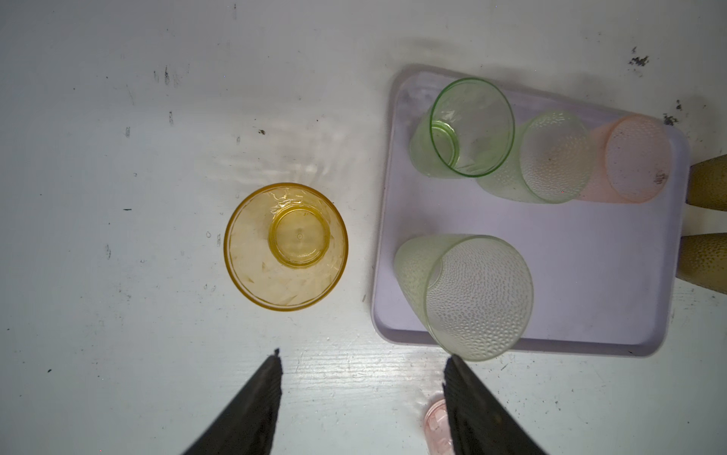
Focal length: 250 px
The spot at <661, 53> appears at a camera distance of 0.322 meters.
Checking the spot at <575, 378> against the spot at <230, 77>, the farther from the camera turns out to be the spot at <575, 378>.
The camera's distance to the spot at <89, 409> comes out to 0.243 meters.
The depth of the spot at <283, 264> is 0.259 meters.
The spot at <322, 366> is at a depth of 0.274 meters.
